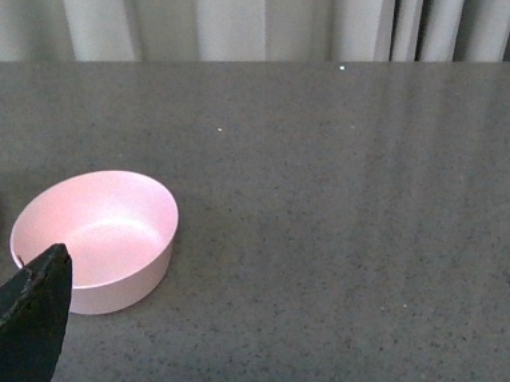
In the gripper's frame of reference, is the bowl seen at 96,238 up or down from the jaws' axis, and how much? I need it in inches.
8.4 inches down
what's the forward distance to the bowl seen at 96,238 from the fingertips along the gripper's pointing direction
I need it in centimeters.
25.6 centimeters
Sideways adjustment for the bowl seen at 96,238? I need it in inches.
5.1 inches left
